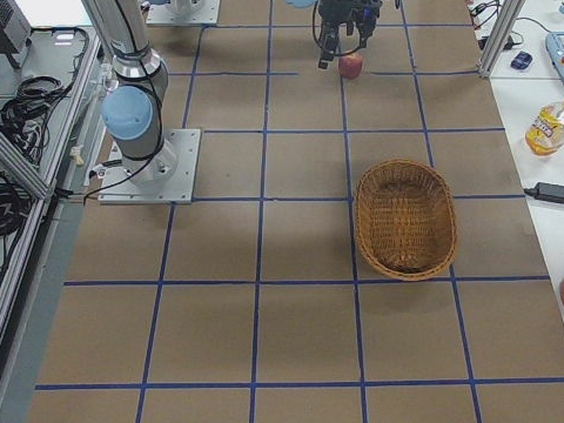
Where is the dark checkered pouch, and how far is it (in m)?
(522, 60), 1.520 m
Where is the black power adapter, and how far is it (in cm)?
(562, 193), 125.4 cm
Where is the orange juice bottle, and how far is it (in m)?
(552, 127), 1.262 m
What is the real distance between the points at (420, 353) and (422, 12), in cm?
122.0
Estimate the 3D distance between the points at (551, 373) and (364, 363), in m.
0.409
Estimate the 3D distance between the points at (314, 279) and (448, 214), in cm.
37.0
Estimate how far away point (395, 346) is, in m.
0.983
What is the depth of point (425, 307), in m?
1.028
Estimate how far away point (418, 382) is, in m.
0.947
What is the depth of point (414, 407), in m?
0.920
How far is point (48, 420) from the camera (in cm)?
91.2
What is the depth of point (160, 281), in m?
1.067
